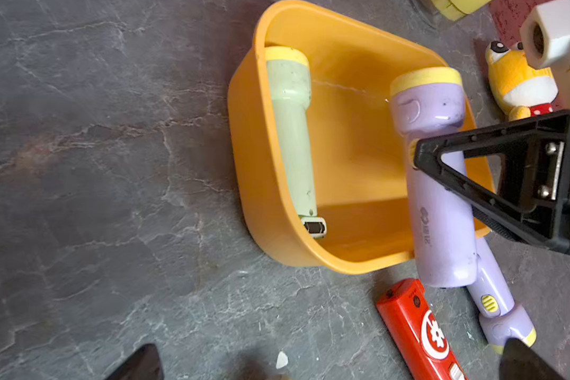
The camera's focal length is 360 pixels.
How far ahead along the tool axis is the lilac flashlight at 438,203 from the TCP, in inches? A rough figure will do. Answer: 4 inches.
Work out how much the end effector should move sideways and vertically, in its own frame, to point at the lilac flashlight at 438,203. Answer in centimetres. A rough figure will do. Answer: 6 centimetres to the right and 3 centimetres down.
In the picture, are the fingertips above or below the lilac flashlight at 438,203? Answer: Below.
